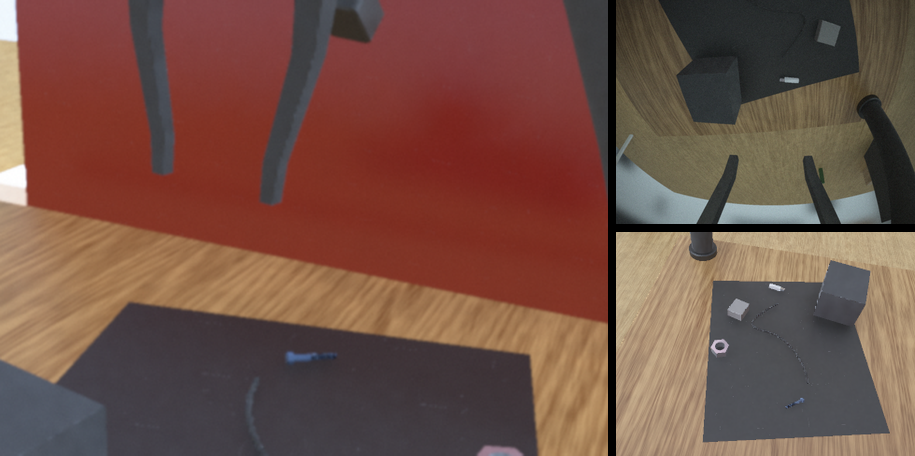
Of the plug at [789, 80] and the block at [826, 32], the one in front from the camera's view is the block.
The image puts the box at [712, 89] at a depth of 284 millimetres.
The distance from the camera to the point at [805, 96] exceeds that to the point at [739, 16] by 130 millimetres.
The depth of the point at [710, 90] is 286 millimetres.
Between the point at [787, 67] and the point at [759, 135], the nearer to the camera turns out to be the point at [787, 67].
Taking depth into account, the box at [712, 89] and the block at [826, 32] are 265 millimetres apart.
